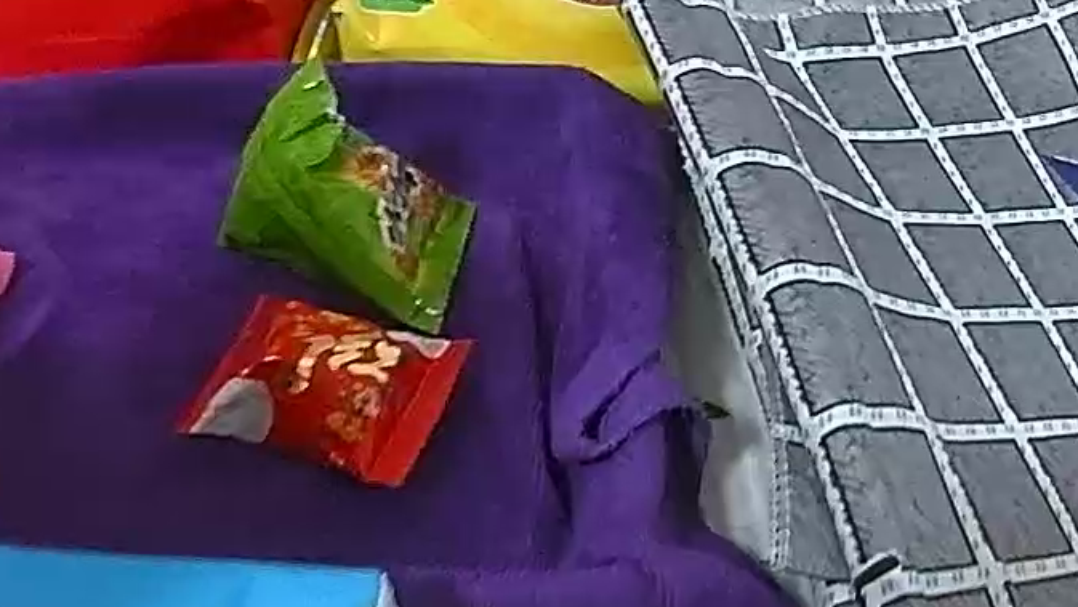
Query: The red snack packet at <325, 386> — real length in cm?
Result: 6.3 centimeters
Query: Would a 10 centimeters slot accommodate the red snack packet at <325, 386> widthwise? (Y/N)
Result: Y
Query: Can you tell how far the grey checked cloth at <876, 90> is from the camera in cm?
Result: 33.0 centimeters
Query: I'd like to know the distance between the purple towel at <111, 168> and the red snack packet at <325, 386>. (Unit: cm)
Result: 15.7 centimeters
